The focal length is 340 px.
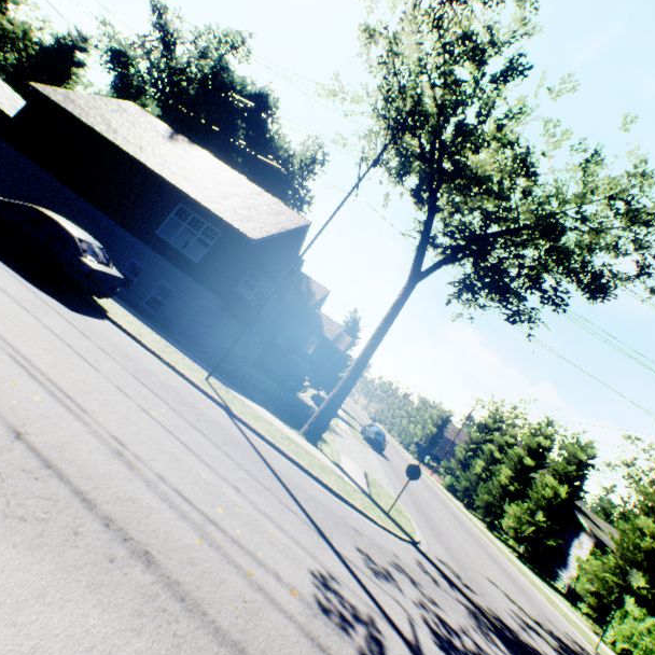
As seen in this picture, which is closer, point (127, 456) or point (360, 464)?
point (127, 456)

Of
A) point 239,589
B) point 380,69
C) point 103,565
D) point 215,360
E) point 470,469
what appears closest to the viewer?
point 103,565

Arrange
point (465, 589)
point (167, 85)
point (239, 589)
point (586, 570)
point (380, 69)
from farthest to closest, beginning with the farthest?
point (167, 85)
point (586, 570)
point (380, 69)
point (465, 589)
point (239, 589)

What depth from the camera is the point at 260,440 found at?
9.85 meters

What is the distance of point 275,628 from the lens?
3797 millimetres

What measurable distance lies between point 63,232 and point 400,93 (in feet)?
47.6

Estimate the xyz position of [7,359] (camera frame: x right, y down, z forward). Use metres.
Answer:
(-4.65, 0.46, 5.09)

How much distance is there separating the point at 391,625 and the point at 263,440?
18.4 feet

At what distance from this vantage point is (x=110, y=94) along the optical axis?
4621cm

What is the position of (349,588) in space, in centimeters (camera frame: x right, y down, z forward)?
(36, 420, 559)

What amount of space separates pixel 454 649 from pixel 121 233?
2075cm

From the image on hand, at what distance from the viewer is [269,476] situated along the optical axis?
25.4 ft

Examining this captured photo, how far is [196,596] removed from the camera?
138 inches

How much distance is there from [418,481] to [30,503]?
30717 millimetres

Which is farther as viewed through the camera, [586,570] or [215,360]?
[586,570]

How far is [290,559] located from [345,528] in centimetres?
309

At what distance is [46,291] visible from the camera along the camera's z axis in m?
9.23

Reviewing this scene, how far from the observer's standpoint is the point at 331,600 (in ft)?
16.3

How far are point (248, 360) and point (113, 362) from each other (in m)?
25.9

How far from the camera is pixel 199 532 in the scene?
441 cm

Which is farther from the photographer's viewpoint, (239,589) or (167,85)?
(167,85)

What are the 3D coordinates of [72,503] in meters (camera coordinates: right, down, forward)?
(-2.56, 1.77, 3.54)

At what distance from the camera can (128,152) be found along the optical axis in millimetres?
18715
